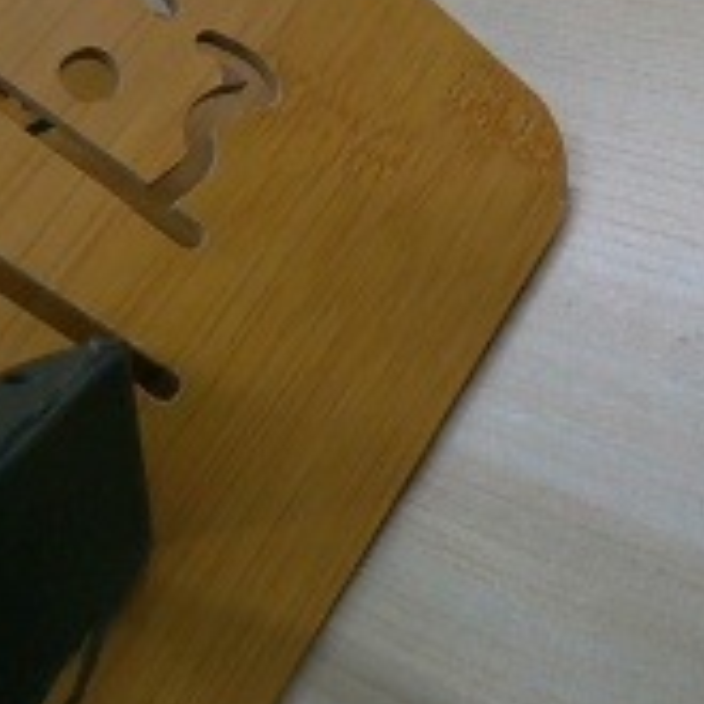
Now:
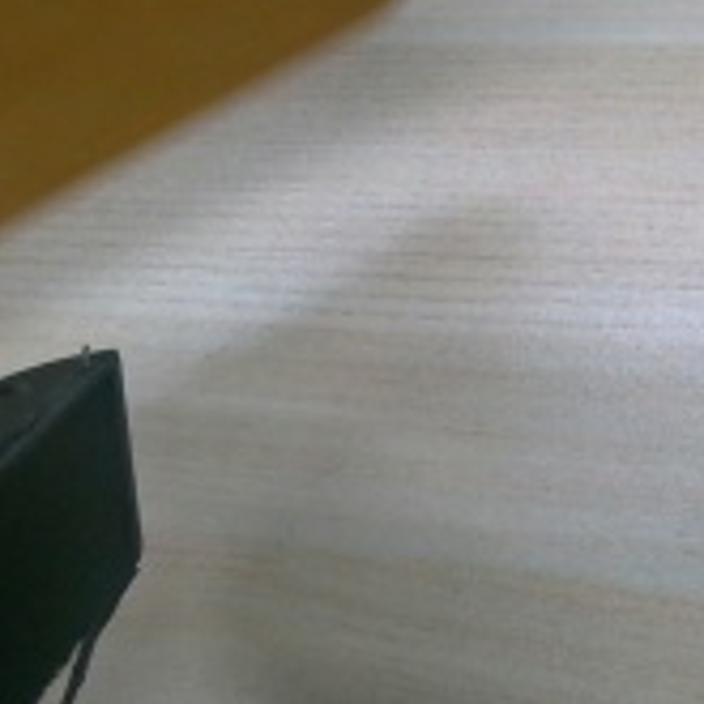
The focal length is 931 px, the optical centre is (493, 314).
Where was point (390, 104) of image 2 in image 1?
out of view
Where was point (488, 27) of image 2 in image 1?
out of view
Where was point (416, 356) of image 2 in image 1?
out of view
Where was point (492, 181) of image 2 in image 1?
out of view
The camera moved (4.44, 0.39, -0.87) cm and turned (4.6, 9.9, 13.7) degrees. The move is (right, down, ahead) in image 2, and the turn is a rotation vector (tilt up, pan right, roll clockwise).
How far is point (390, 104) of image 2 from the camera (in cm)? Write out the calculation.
Match in image 1: out of view, so can't triangulate
Estimated depth ≈ 14.5 cm
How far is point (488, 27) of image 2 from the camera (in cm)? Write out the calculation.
Match in image 1: out of view, so can't triangulate
Estimated depth ≈ 15.1 cm
